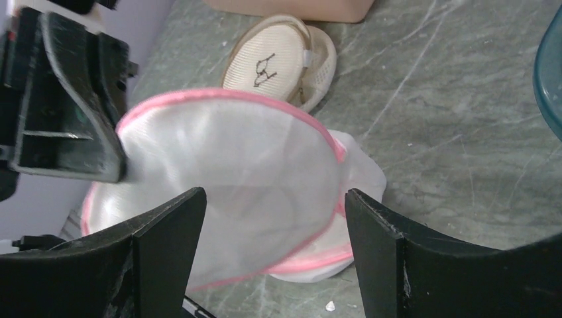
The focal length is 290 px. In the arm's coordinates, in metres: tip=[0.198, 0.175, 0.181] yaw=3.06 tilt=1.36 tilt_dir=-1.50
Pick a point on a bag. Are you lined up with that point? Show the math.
Bag: at (232, 165)
Going straight down, the gripper lands at: (288, 199)
Gap right in the picture: about -0.011 m
Gap up in the picture: about 0.011 m
Picture right, in the arm's axes = (cos(yaw), sin(yaw)) = (cos(3.06), sin(3.06)) = (-0.997, 0.082)
Picture up, in the arm's axes = (-sin(yaw), cos(yaw)) = (-0.082, -0.997)
Move = gap right * picture right + gap up * picture up = -0.011 * (-0.997, 0.082) + 0.011 * (-0.082, -0.997) = (0.010, -0.012) m
Target = tip + move = (0.198, 0.175) + (0.010, -0.012) = (0.208, 0.163) m
Length of the move = sqrt(0.010^2 + (-0.012)^2) = 0.016 m
Lined up (within 0.02 m)? 0.016 < 0.02, so yes
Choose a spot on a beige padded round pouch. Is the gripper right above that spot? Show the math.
Beige padded round pouch: at (278, 59)
Going straight down, the gripper lands at: (288, 199)
Gap right in the picture: about -0.099 m
Gap up in the picture: about 0.251 m
Picture right, in the arm's axes = (cos(yaw), sin(yaw)) = (cos(3.06), sin(3.06)) = (-0.997, 0.082)
Picture up, in the arm's axes = (-sin(yaw), cos(yaw)) = (-0.082, -0.997)
Move = gap right * picture right + gap up * picture up = -0.099 * (-0.997, 0.082) + 0.251 * (-0.082, -0.997) = (0.078, -0.258) m
Target = tip + move = (0.198, 0.175) + (0.078, -0.258) = (0.276, -0.083) m
Length of the move = sqrt(0.078^2 + (-0.258)^2) = 0.270 m
Lined up (within 0.02 m)? 0.270 >= 0.02, so no
